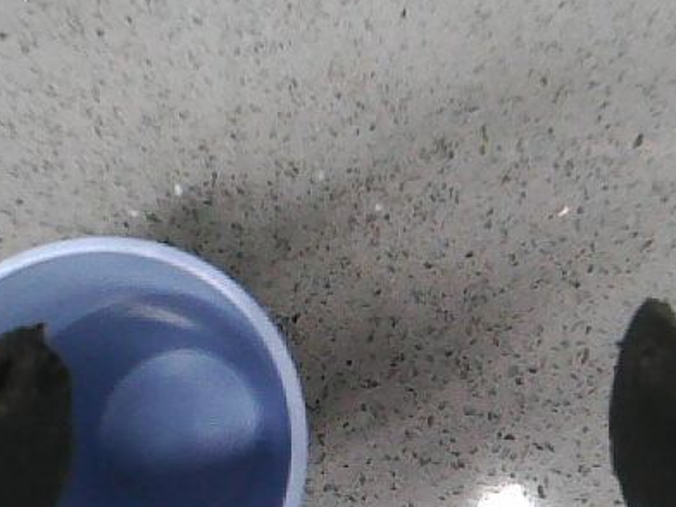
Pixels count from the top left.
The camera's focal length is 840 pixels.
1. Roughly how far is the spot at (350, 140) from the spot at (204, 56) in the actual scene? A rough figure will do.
~57 mm
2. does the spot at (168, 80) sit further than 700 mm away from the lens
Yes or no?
no
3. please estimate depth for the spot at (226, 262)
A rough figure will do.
~270 mm
